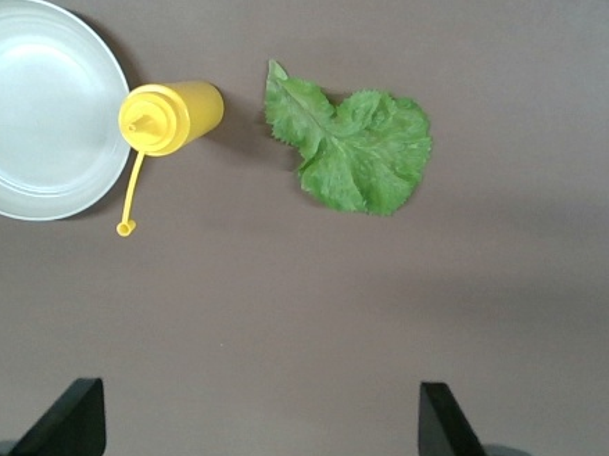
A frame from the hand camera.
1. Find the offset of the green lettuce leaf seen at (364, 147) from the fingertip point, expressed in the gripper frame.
Roughly 6.9 centimetres to the right, 6.9 centimetres up and 32.5 centimetres forward.
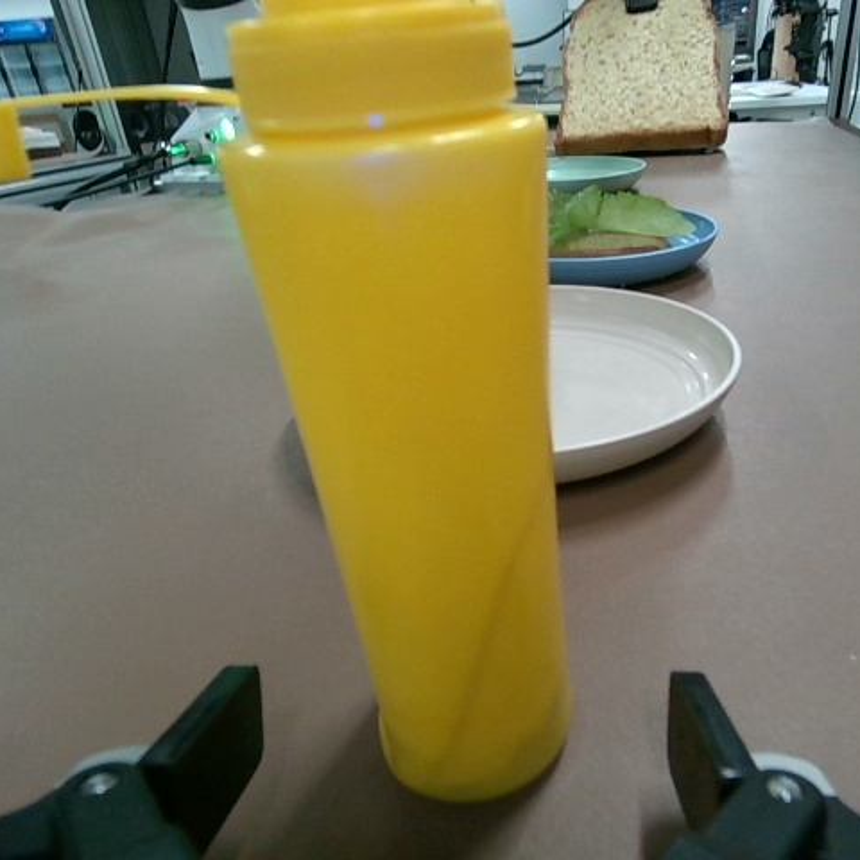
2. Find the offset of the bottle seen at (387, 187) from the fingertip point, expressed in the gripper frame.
Roughly 0.6 centimetres to the left, 9.9 centimetres up and 6.7 centimetres back.
